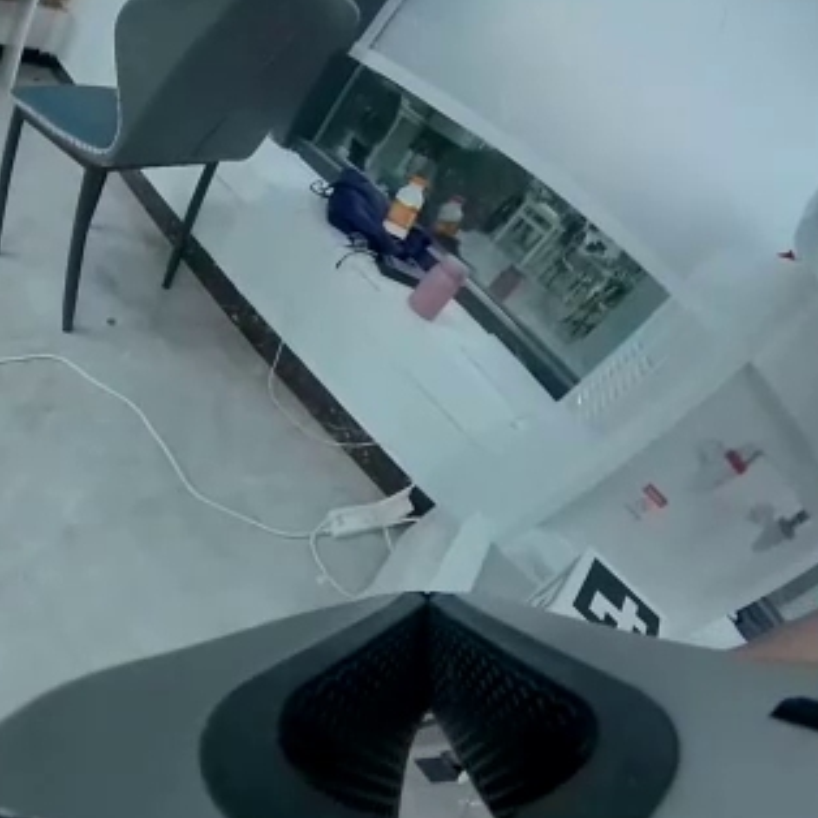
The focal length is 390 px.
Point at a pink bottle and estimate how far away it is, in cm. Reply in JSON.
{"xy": [444, 280], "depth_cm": 82.3}
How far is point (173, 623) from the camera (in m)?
0.506
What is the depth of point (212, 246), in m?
1.021
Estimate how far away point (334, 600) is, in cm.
70.5
